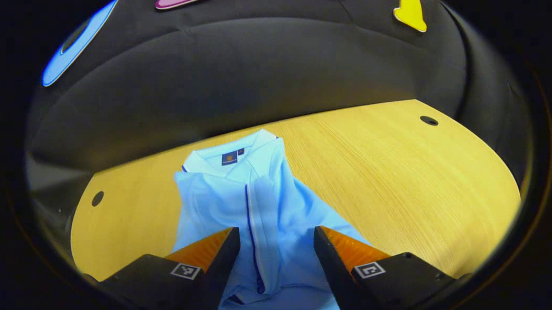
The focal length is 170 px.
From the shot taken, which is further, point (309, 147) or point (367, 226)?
point (309, 147)

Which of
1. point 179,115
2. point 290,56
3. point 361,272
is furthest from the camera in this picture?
point 179,115

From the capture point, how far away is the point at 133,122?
229mm

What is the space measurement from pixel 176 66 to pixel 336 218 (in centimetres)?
30.8

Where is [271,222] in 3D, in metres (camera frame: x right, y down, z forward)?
(-0.004, 0.077, 0.157)

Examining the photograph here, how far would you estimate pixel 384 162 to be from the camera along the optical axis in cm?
21.5

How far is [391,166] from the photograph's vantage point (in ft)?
0.677

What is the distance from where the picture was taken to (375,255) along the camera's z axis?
0.249ft

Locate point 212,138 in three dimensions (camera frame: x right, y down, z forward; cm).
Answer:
(-13.0, -3.9, 32.8)

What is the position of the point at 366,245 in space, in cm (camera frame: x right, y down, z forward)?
(6.5, 7.4, 9.2)

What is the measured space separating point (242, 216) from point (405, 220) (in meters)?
0.187

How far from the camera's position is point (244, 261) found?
12.2 centimetres

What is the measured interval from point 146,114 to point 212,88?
0.135 m

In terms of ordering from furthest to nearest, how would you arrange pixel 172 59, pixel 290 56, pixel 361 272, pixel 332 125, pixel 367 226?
pixel 332 125, pixel 290 56, pixel 172 59, pixel 367 226, pixel 361 272

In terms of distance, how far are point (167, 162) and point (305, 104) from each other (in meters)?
0.307

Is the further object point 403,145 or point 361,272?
point 403,145

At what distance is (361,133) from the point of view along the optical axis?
0.282m

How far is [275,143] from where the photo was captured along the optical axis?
0.264m

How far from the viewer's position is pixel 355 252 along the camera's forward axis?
86mm

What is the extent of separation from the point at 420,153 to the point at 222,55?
0.369 metres

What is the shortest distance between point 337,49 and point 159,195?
0.410 m

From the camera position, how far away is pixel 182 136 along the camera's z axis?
30.2 centimetres

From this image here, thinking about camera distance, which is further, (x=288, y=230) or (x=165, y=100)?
(x=165, y=100)
